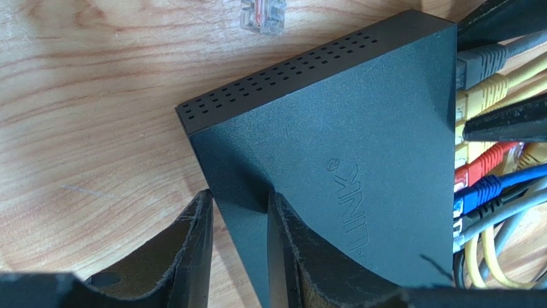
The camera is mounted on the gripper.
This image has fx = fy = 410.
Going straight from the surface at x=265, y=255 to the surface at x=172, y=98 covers 7.2 cm.
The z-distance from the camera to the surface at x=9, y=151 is 13.0 cm.
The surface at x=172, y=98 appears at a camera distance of 14.4 cm.
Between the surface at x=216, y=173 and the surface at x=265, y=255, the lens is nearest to the surface at x=216, y=173.
